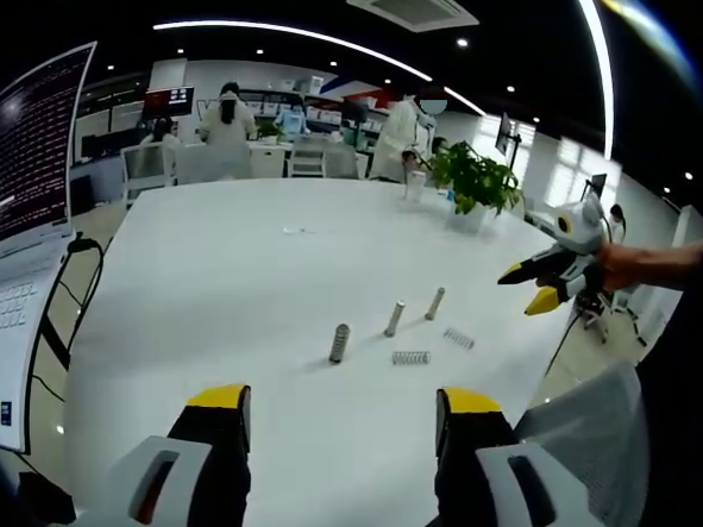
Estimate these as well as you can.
Tell me: point [497, 292] or point [395, 425], which is nearer the camera? -> point [395, 425]
Where along the depth axis is point [529, 340], counting from the camera? Roughly is fine. -> approx. 38 cm
How far does the camera sit from point [250, 104]? Roughly is fine. -> approx. 429 cm
Which of point [488, 227] or point [362, 280] is the shorter distance from the camera? -> point [362, 280]
Tell me the distance from the viewpoint to point [322, 459]. Roughly is fine. -> approx. 18 cm
What's the length of the vector from point [488, 227] to point [529, 340]? Roughly is fine. -> approx. 81 cm
